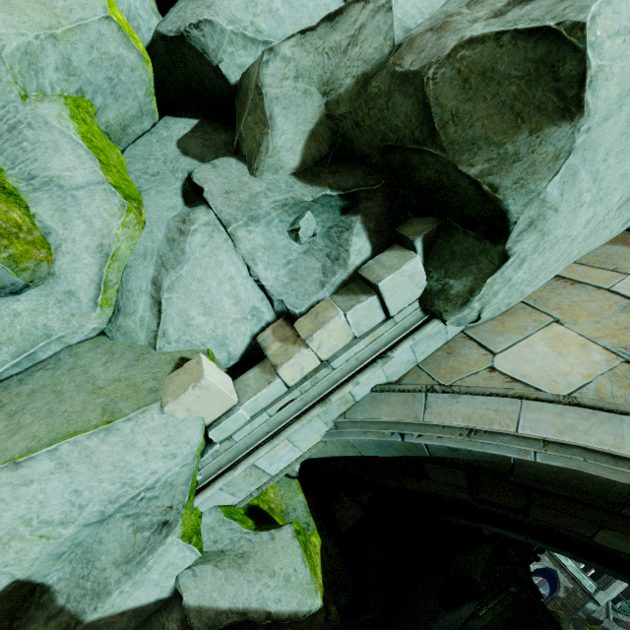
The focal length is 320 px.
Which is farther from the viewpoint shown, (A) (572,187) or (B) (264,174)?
(B) (264,174)

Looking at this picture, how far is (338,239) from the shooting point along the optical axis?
3.26m

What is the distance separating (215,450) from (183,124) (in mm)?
4251

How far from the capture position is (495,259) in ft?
8.84

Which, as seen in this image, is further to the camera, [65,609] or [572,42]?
[65,609]

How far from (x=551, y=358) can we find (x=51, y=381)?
15.4 feet

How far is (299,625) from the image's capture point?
269 centimetres

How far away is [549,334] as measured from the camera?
10.1 feet

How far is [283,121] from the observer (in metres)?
3.13

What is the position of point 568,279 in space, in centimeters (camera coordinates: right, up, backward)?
(272, 39, -338)

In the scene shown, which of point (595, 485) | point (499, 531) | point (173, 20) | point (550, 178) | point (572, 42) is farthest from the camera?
point (499, 531)

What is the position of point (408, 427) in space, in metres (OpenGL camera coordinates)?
(0.89, -1.08, -3.02)

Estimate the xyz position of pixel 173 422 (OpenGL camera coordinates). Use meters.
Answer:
(-1.23, -0.94, -2.75)

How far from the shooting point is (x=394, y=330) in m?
3.21

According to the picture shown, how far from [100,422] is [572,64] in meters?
4.08

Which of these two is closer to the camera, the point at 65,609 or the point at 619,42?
the point at 619,42

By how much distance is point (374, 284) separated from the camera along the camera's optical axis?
2.90m

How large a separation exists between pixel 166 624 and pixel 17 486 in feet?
5.72

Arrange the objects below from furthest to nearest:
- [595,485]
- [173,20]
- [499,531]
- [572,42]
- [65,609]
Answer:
[499,531]
[173,20]
[65,609]
[595,485]
[572,42]

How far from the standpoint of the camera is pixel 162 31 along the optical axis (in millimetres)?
3873

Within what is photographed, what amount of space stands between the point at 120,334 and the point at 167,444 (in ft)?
4.43

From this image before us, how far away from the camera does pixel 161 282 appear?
326 centimetres

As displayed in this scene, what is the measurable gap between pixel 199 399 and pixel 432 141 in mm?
2890
